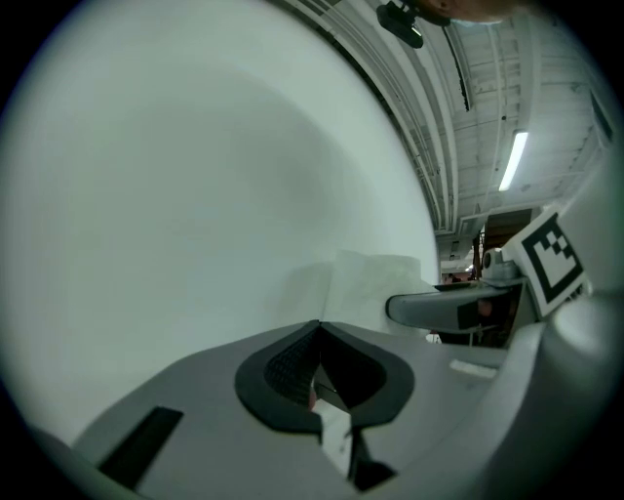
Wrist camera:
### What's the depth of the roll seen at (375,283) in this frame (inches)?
5.5 inches or so.

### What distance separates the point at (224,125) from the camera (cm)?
10.4 centimetres or so.

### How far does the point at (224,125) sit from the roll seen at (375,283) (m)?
0.217 metres or so.

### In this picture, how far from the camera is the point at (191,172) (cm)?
The point at (191,172) sits about 8.7 centimetres away.

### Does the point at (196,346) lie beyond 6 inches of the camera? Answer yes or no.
no

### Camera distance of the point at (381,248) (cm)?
That's 31.7 centimetres.

